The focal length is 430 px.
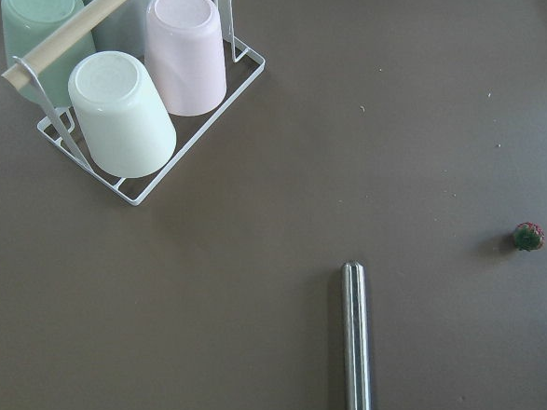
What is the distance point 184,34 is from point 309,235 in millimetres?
237

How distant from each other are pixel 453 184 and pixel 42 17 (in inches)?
17.49

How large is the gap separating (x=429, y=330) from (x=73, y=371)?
35.3cm

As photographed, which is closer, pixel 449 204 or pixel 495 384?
pixel 495 384

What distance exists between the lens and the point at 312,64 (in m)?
0.535

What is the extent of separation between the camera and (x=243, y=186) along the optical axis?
47.3 centimetres

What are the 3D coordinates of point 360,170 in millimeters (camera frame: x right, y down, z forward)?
(100, -39, 500)

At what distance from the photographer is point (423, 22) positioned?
1.908ft

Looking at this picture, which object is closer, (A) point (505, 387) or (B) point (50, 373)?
(B) point (50, 373)

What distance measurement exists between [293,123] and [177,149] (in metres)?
0.136

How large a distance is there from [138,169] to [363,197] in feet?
0.824

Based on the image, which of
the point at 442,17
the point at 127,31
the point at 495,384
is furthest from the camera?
the point at 442,17

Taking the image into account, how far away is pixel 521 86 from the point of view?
574mm

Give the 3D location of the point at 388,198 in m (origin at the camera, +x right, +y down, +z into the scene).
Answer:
(0.130, -0.008, 0.495)

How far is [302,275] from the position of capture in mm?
453

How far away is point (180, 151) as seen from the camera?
1.528 ft

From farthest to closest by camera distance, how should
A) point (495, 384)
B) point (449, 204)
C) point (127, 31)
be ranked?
point (449, 204)
point (495, 384)
point (127, 31)

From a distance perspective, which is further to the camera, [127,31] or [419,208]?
[419,208]

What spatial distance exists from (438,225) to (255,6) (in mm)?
349

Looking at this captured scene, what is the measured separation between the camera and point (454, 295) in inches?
18.54

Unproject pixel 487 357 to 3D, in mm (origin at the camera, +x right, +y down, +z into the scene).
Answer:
(226, 160, 456)

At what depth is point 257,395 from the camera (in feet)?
1.345

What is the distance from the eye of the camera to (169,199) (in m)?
0.456
